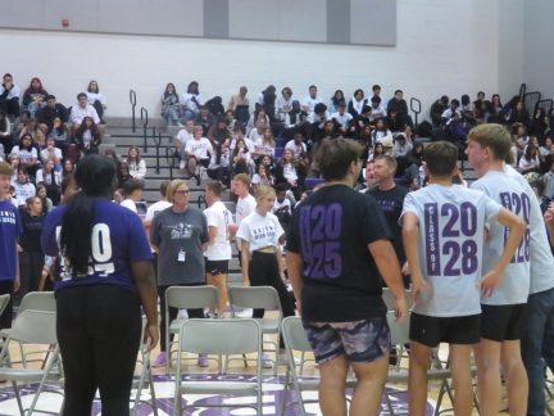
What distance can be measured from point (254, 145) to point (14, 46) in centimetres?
511

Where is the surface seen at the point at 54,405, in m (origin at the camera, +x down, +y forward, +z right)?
(1.35, 6.37, -1.53)

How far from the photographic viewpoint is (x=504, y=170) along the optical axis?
16.5ft

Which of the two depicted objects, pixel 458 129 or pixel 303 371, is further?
pixel 458 129

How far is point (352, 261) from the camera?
444 centimetres

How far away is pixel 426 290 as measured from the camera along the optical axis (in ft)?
15.0

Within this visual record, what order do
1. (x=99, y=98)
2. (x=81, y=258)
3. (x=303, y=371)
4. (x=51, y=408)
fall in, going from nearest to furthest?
(x=81, y=258) → (x=51, y=408) → (x=303, y=371) → (x=99, y=98)

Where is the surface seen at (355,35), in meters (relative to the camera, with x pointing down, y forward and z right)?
(-3.75, 20.47, 1.71)

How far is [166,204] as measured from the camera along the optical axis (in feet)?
32.0

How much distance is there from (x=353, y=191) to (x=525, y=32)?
1867 cm

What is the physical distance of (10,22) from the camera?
18.1 m

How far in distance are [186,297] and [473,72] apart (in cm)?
1561

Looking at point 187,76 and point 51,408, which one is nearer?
point 51,408

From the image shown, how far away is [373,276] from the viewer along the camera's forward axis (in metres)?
4.49

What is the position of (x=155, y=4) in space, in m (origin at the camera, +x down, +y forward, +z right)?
(-4.11, 19.02, -2.45)

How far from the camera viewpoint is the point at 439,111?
20.3m

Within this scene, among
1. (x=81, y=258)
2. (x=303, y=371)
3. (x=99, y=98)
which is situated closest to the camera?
(x=81, y=258)

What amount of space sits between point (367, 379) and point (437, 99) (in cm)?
1710

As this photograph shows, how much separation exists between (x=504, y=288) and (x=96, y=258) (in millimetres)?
2075

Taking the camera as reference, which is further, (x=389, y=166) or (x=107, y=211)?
(x=389, y=166)

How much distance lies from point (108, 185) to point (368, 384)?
5.13ft

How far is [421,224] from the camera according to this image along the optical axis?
4593 millimetres

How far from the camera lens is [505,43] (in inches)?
862
